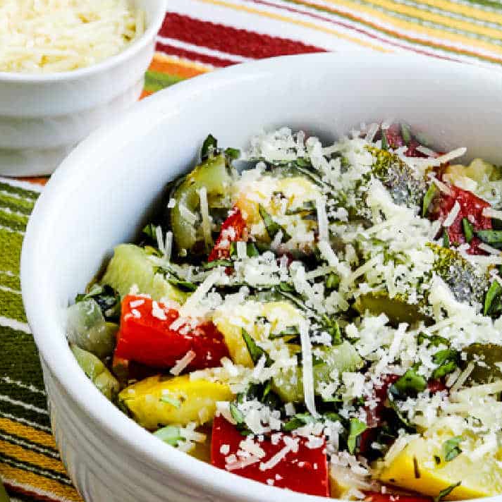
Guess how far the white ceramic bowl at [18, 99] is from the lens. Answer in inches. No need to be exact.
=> Roughly 27 inches
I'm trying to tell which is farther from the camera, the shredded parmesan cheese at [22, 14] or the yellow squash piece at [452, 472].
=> The shredded parmesan cheese
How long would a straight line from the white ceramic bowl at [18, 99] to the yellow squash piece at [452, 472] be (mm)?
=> Roughly 201 millimeters
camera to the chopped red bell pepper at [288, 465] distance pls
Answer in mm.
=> Roughly 561 millimeters
